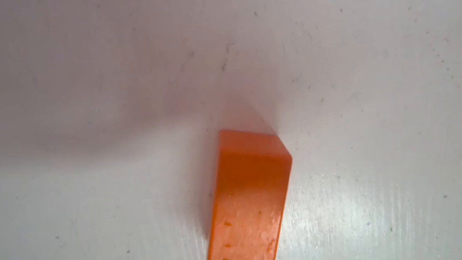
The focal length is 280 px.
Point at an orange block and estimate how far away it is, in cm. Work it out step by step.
Position in the image: (248, 213)
Opposite edges: (213, 208), (282, 214)
Span in pixels = √((282 − 213)² + (214 − 208)²) = 69 px
True span ≈ 2.9 cm
Depth = focal length × true span ÷ span in pixels = 280 × 2.9 ÷ 69 = 11.8 cm
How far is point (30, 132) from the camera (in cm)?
12.1
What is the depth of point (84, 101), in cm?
12.1
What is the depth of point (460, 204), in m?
0.162
